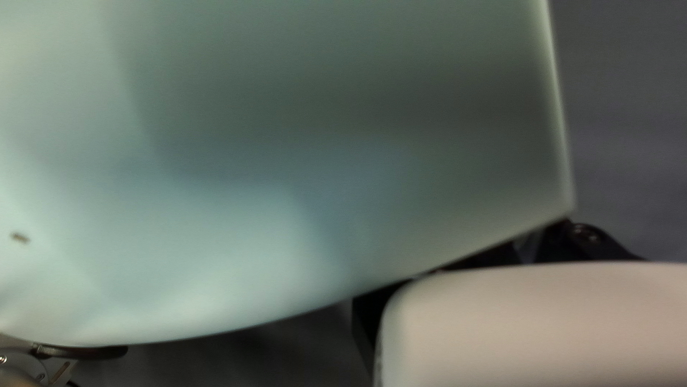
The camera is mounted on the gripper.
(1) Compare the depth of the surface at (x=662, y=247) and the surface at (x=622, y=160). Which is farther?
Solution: the surface at (x=662, y=247)
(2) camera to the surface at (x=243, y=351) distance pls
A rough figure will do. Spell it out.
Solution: seventy-four centimetres
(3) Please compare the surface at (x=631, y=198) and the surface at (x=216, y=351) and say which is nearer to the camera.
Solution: the surface at (x=631, y=198)
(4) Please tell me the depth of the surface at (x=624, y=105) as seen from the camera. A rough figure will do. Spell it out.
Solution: thirty-five centimetres
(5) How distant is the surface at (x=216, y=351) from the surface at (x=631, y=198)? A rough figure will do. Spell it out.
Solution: seventy-two centimetres
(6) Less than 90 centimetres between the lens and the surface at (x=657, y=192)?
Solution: yes
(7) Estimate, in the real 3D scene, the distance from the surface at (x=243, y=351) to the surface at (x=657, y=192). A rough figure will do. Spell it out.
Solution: seventy centimetres
